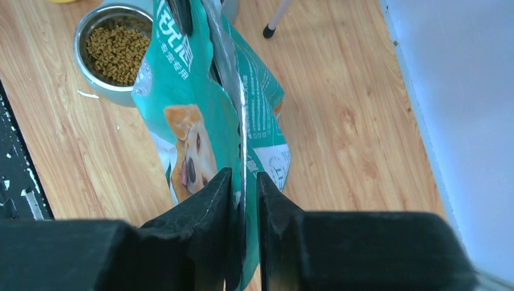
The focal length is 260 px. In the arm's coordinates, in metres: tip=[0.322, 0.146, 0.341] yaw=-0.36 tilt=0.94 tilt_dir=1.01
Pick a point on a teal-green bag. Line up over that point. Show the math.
Teal-green bag: at (184, 103)
Going straight down, the gripper lands at: (207, 161)
Offset right in the image ~ -0.034 m
Offset up in the image ~ 0.051 m
Image right, in the arm's axes = (cos(yaw), sin(yaw)) = (cos(-0.36), sin(-0.36)) = (0.936, -0.352)
Image up, in the arm's axes = (-sin(yaw), cos(yaw)) = (0.352, 0.936)
Move = offset right * image right + offset up * image up = -0.034 * (0.936, -0.352) + 0.051 * (0.352, 0.936) = (-0.014, 0.060) m
Goal = tip + move = (0.322, 0.146) + (-0.014, 0.060) = (0.308, 0.206) m
Length of the move = sqrt((-0.014)**2 + 0.060**2) = 0.062 m
Lined up before the move (within 0.02 m)? 0.062 >= 0.02, so no
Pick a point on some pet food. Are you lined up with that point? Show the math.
Pet food: at (118, 45)
Going straight down, the gripper lands at: (207, 161)
Offset right in the image ~ -0.141 m
Offset up in the image ~ 0.187 m
Image right, in the arm's axes = (cos(yaw), sin(yaw)) = (cos(-0.36), sin(-0.36)) = (0.936, -0.352)
Image up, in the arm's axes = (-sin(yaw), cos(yaw)) = (0.352, 0.936)
Move = offset right * image right + offset up * image up = -0.141 * (0.936, -0.352) + 0.187 * (0.352, 0.936) = (-0.066, 0.225) m
Goal = tip + move = (0.322, 0.146) + (-0.066, 0.225) = (0.256, 0.371) m
Length of the move = sqrt((-0.066)**2 + 0.225**2) = 0.234 m
Lined up (within 0.02 m)? 0.234 >= 0.02, so no
